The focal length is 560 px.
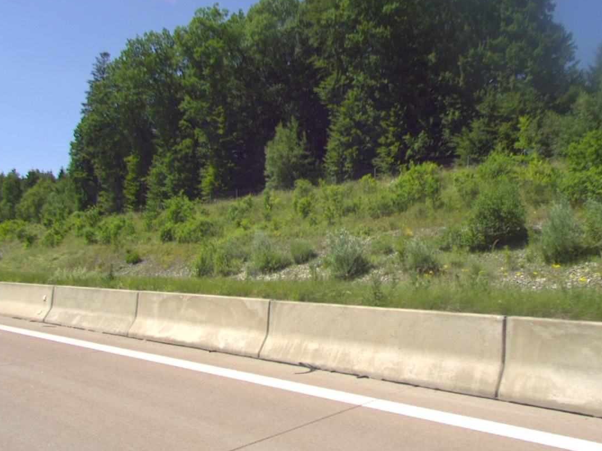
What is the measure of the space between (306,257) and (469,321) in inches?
1407

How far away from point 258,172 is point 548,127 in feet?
127

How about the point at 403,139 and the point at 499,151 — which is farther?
the point at 403,139

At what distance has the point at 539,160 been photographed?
41.6 meters

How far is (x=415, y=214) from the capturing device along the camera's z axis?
42.5 metres

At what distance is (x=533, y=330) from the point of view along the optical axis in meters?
5.54

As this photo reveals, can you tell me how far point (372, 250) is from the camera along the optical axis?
3873 centimetres

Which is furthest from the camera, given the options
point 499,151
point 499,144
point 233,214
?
point 233,214

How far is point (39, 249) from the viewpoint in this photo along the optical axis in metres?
79.7

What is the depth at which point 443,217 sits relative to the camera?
41.2 meters

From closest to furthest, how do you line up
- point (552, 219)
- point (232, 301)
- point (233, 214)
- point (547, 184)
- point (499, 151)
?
point (232, 301) → point (552, 219) → point (547, 184) → point (499, 151) → point (233, 214)

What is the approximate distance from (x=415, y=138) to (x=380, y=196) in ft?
49.2

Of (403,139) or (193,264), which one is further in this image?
(403,139)

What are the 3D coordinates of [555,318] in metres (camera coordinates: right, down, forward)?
(2.59, 0.92, 5.64)

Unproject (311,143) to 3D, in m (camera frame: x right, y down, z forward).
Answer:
(1.52, -11.10, 78.55)

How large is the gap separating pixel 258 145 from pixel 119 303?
69573 millimetres

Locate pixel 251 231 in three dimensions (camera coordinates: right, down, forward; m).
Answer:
(-4.59, 0.55, 52.48)

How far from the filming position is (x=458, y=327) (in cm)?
607

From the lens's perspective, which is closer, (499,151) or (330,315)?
(330,315)

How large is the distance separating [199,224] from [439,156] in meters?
26.6

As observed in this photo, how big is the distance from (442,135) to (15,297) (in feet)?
173

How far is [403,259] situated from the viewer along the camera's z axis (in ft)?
112

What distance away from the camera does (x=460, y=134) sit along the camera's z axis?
5858 cm
